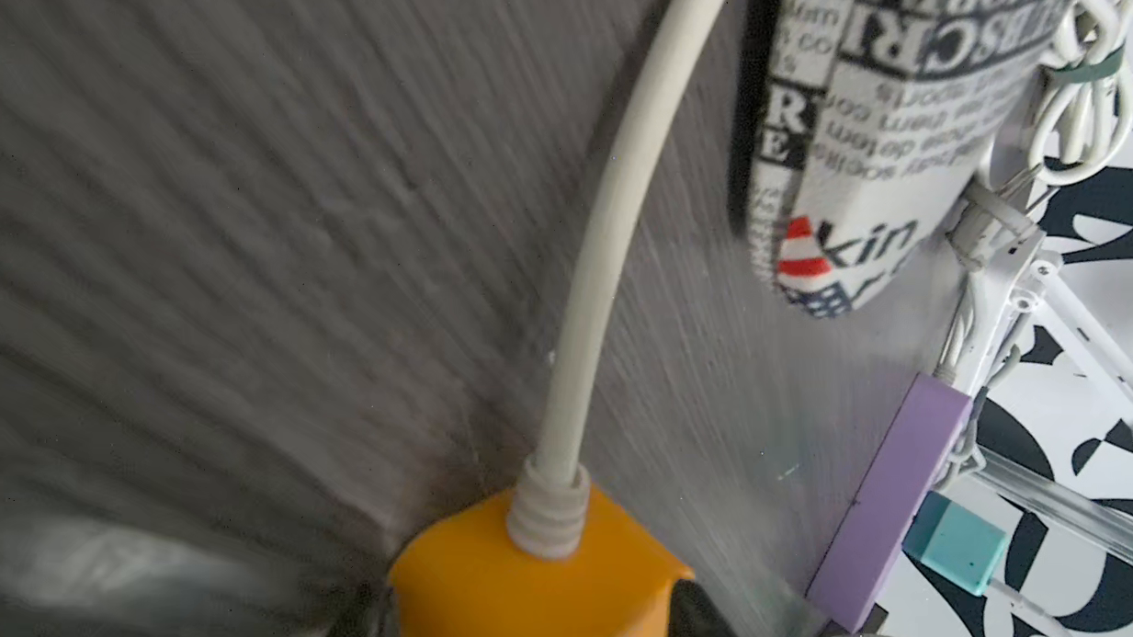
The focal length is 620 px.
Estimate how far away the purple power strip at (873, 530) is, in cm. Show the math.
Real size ~ 15.0 cm
Edge pixels: (830, 617), (947, 386)
Size in pixels = sqrt((947 - 830)**2 + (617 - 386)**2) = 259 px
Depth = focal length * real size / size in pixels = 620 * 15.0 / 259 = 35.9 cm
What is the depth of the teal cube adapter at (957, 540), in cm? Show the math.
Real size ~ 4.0 cm
Edge pixels: (938, 572), (974, 512)
Size in pixels = sqrt((974 - 938)**2 + (572 - 512)**2) = 70 px
Depth = focal length * real size / size in pixels = 620 * 4.0 / 70 = 35.4 cm
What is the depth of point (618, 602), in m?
0.09
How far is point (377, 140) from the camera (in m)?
0.07
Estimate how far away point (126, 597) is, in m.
0.07
